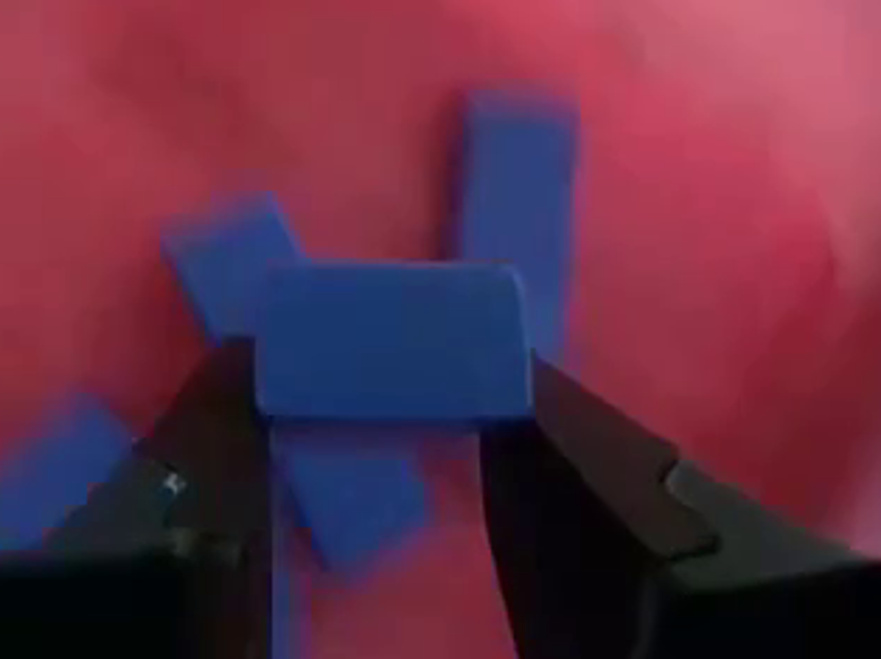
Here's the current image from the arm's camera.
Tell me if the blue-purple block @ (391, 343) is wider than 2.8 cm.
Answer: no
